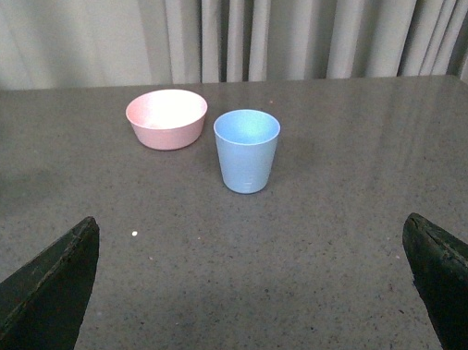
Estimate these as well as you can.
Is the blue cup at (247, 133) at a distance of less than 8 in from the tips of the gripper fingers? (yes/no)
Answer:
No
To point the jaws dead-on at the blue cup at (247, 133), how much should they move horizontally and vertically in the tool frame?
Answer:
1.0 in right / 6.0 in down
